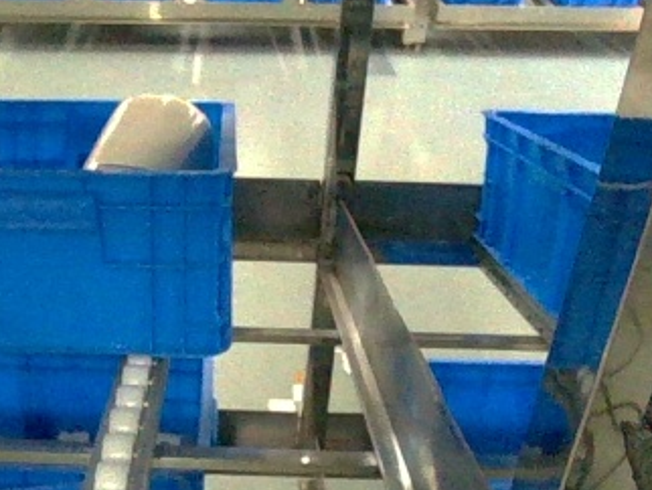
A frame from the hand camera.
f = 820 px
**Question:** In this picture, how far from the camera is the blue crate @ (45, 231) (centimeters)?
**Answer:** The blue crate @ (45, 231) sits about 62.7 centimeters away.

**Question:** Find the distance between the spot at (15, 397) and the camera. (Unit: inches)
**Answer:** Roughly 46.8 inches.

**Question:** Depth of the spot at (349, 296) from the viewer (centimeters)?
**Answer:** About 89.2 centimeters.

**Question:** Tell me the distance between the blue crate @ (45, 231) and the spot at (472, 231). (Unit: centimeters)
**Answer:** roughly 61.1 centimeters

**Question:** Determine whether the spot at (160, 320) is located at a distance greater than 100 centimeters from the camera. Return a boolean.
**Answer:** false

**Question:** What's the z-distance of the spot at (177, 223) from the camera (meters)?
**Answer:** The camera is 0.642 meters from the spot at (177, 223).

